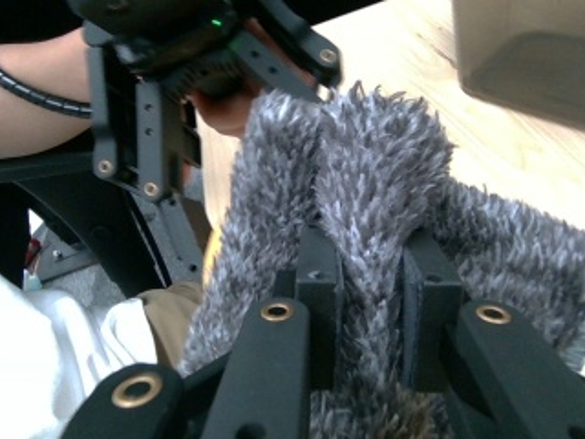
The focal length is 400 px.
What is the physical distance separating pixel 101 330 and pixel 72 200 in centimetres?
15.7

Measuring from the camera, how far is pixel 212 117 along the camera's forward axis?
21.0cm

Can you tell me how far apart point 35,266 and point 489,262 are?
160.8 centimetres

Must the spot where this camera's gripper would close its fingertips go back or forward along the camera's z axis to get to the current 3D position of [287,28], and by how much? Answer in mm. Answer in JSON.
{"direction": "forward", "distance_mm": 47}

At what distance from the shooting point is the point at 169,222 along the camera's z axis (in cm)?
15.7

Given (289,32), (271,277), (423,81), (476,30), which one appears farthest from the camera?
(423,81)

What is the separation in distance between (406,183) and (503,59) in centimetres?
35.2

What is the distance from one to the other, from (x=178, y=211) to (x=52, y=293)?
31.1 cm

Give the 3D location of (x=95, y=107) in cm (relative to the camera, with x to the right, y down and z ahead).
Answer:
(-7.9, -4.5, 16.6)

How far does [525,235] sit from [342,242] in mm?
40

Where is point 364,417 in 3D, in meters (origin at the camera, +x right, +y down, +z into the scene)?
(0.015, 0.041, 0.080)

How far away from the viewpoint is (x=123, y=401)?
55 millimetres

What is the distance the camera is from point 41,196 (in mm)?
436

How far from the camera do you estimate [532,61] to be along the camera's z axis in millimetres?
343

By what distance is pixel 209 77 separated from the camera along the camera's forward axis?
0.579 feet

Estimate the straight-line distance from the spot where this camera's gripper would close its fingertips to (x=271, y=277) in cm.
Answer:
3.0

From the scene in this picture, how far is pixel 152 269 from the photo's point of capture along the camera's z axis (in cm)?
55.7

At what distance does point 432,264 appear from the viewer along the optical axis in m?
0.074

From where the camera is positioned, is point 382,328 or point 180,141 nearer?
point 382,328

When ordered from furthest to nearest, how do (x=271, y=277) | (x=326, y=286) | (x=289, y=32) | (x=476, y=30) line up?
1. (x=476, y=30)
2. (x=289, y=32)
3. (x=271, y=277)
4. (x=326, y=286)

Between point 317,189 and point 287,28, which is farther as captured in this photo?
point 287,28

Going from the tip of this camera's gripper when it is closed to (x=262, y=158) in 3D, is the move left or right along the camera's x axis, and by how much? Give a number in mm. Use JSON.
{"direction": "left", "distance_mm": 23}

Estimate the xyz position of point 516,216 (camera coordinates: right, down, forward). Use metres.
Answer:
(0.049, -0.001, 0.082)

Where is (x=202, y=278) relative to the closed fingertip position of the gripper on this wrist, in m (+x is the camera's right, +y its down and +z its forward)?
(-0.051, 0.016, 0.042)

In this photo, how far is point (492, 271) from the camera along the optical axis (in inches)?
3.38

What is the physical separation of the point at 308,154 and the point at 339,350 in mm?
41
